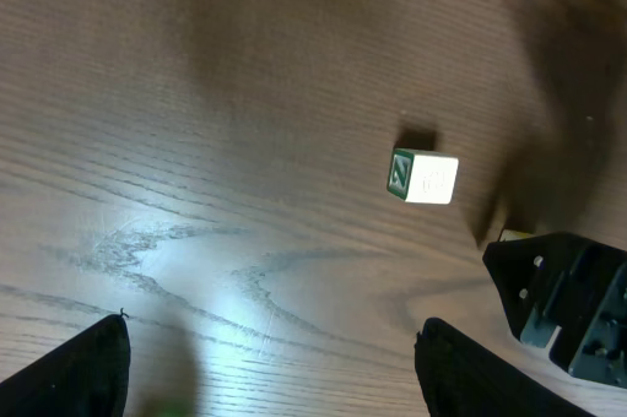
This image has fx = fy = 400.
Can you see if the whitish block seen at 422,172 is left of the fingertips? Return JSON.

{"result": false}

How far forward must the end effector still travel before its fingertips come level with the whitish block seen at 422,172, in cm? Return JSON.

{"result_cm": 15.1}

